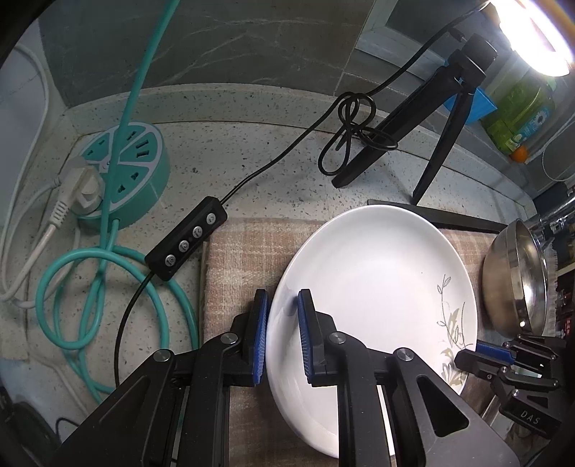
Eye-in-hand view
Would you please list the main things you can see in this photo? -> I can see a plate, a cloth, a round teal power strip with its cord, a black cable with an inline controller, a black tripod-like stand, a metal container and black gripper parts.
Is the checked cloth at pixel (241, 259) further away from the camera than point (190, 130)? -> no
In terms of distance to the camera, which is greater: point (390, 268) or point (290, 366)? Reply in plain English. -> Of point (390, 268) and point (290, 366), the one farther from the camera is point (390, 268).
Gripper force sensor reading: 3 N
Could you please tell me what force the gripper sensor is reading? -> 3 N
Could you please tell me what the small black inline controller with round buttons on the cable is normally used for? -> Controlling a connected device
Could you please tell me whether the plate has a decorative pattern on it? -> Yes, the plate has a plant-like pattern near its edge.
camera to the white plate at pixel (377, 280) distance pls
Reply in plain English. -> Looking through the camera, the white plate at pixel (377, 280) is about 15 cm away.
